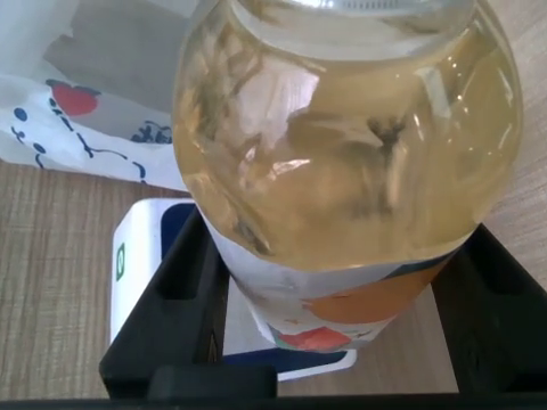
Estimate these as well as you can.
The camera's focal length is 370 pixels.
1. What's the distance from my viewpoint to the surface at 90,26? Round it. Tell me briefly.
Depth: 27 cm.
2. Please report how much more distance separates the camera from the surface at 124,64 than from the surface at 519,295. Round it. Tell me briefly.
Around 20 cm, I think.
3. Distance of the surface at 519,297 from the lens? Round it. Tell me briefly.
Close to 7 cm.
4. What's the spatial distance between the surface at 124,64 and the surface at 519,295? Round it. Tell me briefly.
~28 cm
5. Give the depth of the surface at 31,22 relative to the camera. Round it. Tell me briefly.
Close to 22 cm.
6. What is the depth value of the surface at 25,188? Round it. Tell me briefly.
Somewhere near 21 cm.
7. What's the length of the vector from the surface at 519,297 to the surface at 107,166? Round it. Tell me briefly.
Close to 16 cm.
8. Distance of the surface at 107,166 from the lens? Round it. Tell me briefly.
17 cm.
